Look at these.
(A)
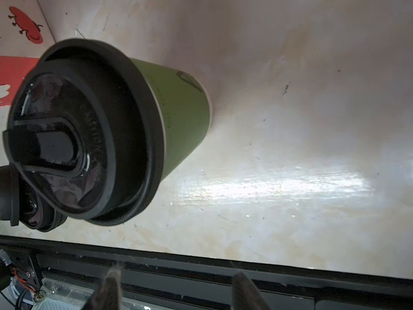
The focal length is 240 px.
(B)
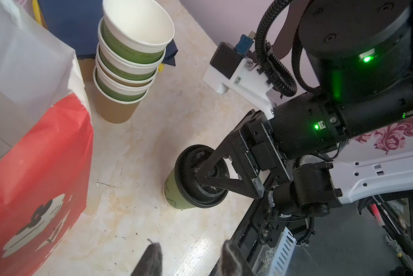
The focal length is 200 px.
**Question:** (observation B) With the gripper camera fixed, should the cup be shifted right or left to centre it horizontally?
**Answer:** right

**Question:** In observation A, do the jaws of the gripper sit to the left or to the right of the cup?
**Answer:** right

